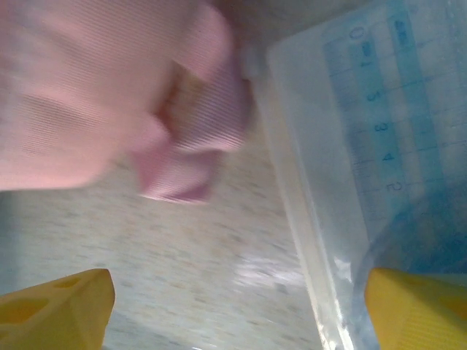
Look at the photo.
The approach-axis offset between the TCP and the ruler at [387, 110] is 0.9 in.
Aligning the TCP with the ruler at [387, 110] requires a shift to the right.
